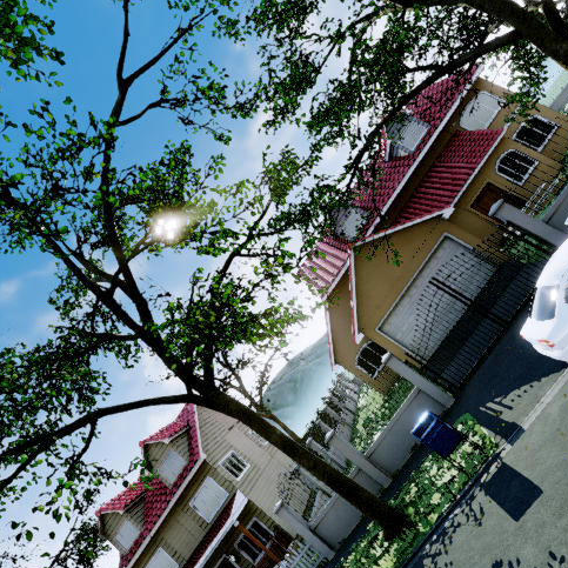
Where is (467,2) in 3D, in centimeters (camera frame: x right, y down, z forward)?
(480, -740, 1062)

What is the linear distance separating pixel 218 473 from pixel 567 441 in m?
16.1

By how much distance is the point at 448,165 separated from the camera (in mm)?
21588

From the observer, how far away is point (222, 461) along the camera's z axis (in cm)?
1966

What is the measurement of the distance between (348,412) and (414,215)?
50.9 ft

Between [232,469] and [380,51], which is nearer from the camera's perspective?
[380,51]

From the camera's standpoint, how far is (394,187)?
22.7m

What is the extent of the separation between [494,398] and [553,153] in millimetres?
17553

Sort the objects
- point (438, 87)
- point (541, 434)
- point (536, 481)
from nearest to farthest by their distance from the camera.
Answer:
point (536, 481) → point (541, 434) → point (438, 87)

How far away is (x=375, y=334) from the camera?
1712 centimetres

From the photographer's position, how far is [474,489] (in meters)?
8.14

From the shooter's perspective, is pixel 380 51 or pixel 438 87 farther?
pixel 438 87

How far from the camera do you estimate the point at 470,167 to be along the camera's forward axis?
795 inches

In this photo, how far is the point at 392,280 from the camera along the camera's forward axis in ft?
56.0

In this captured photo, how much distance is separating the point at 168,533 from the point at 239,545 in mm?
3963

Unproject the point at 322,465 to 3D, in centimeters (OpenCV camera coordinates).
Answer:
(104, 503, 1027)

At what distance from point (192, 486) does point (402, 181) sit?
20.4 meters

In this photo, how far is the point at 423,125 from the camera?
2291cm

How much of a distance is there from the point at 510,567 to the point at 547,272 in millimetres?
5549

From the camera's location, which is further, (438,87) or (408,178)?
(438,87)

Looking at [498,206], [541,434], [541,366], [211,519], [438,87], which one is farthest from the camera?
[438,87]

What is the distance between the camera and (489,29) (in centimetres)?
1132

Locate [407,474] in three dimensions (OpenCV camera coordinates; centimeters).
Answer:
(378, 594, 1166)
